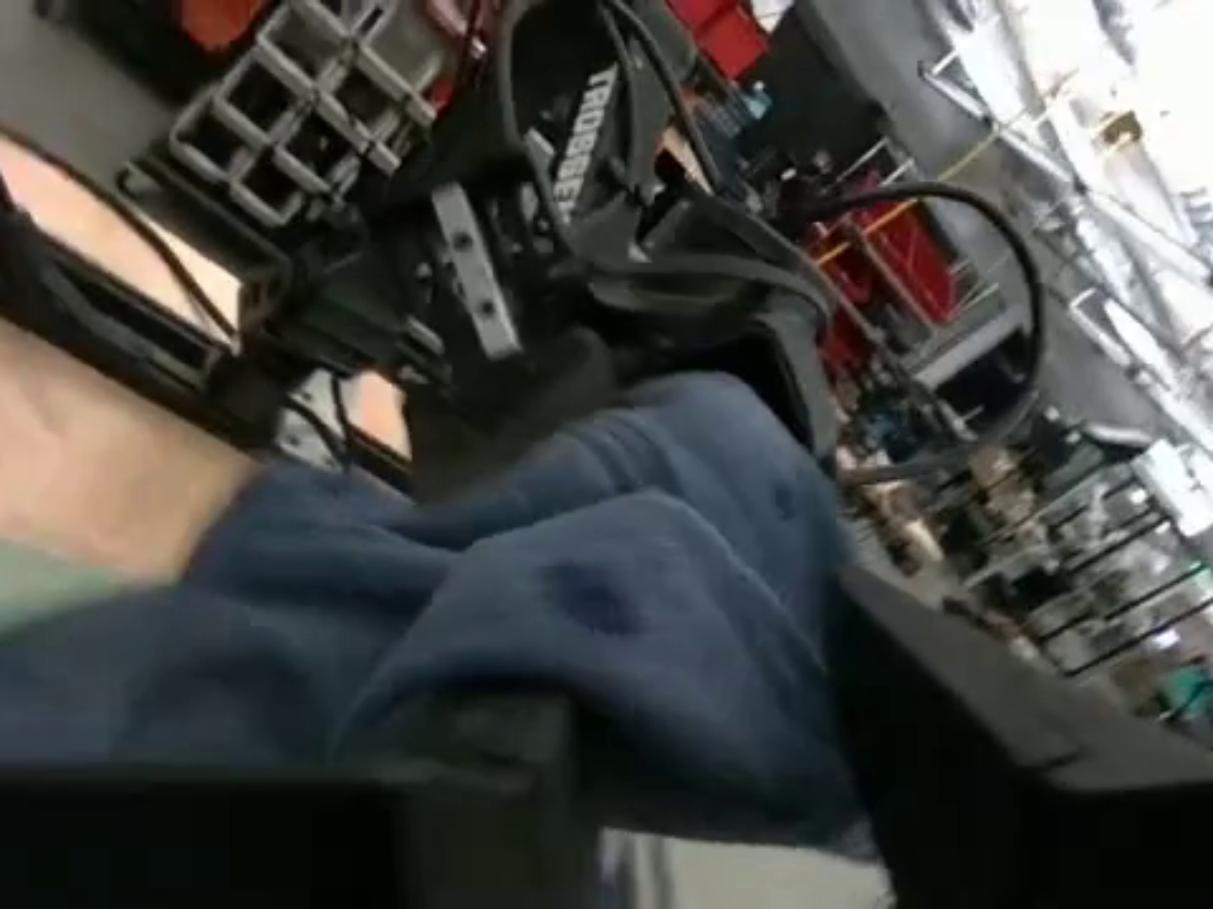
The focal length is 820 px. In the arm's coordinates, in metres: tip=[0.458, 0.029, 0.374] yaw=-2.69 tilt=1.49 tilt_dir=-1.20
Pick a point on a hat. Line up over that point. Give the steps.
Hat: pixel (582, 607)
Spot straight below the gripper: (714, 599)
Error right in the image: about -0.020 m
Error up in the image: about -0.017 m
Image right, in the arm's axes = (cos(yaw), sin(yaw)) = (cos(-2.69), sin(-2.69)) = (-0.900, -0.436)
Image up, in the arm's axes = (-sin(yaw), cos(yaw)) = (0.436, -0.900)
Move = error right * image right + error up * image up = -0.020 * (-0.900, -0.436) + (-0.017) * (0.436, -0.900) = (0.011, 0.024) m
New position = tip + move = (0.458, 0.029) + (0.011, 0.024) = (0.469, 0.053) m
Distance to move = sqrt(0.011^2 + 0.024^2) = 0.026 m
Lined up before moving (within 0.02 m)? 0.026 >= 0.02, so no
